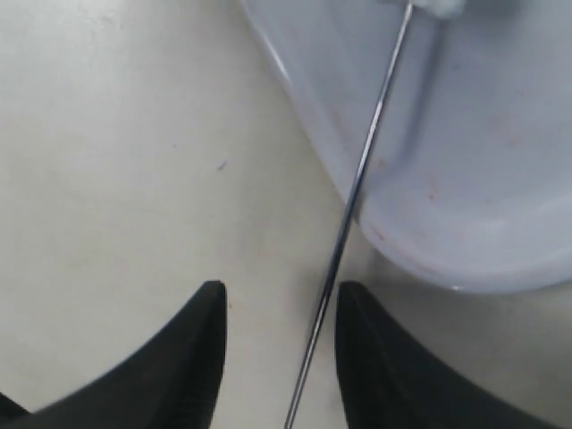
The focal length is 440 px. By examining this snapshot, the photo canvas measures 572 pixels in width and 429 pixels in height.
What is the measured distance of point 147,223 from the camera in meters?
0.159

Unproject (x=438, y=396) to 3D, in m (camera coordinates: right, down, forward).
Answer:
(0.024, 0.031, 0.068)

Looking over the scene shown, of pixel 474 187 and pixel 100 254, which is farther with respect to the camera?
pixel 100 254

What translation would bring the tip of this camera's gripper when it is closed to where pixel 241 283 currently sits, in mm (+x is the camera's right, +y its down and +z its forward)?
(-14, -3, 28)

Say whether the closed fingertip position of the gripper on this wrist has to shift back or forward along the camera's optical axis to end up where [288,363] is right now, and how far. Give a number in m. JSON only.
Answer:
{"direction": "forward", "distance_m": 0.029}

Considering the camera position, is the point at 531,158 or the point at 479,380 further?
the point at 479,380

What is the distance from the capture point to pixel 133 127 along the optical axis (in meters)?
0.150

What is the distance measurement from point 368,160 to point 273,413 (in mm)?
100

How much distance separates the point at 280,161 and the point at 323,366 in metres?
0.068

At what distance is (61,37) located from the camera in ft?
0.502

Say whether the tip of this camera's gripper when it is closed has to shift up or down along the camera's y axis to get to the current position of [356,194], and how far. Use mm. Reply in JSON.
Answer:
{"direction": "up", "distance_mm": 33}

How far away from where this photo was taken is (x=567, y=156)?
9.9 cm

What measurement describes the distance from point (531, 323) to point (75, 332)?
0.175 m

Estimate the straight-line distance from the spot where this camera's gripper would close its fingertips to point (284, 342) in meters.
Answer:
0.032

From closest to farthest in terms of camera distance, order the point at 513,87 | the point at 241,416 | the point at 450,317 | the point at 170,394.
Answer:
the point at 170,394
the point at 513,87
the point at 450,317
the point at 241,416

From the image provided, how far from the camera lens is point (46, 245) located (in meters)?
0.186

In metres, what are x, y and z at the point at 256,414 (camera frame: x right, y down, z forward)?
(-0.010, 0.079, 0.162)

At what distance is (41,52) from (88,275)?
0.087 m

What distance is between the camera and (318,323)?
0.140m

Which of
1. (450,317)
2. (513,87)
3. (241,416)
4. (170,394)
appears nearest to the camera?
(170,394)

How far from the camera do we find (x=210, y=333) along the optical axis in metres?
0.094

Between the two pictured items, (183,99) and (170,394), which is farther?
(183,99)

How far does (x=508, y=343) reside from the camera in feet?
0.384

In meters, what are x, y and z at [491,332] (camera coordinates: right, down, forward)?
(0.055, 0.036, 0.118)

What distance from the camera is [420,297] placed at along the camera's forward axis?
0.123 m

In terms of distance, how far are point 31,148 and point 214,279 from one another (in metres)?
0.091
